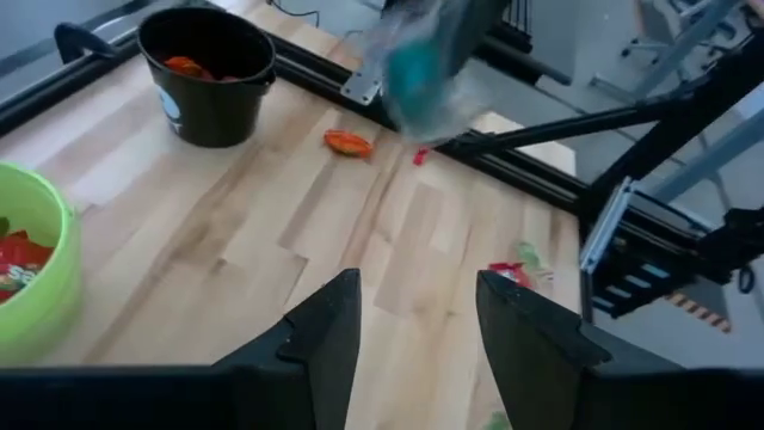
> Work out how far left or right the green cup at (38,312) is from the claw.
0.246 metres left
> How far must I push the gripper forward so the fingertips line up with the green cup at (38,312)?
0.125 metres
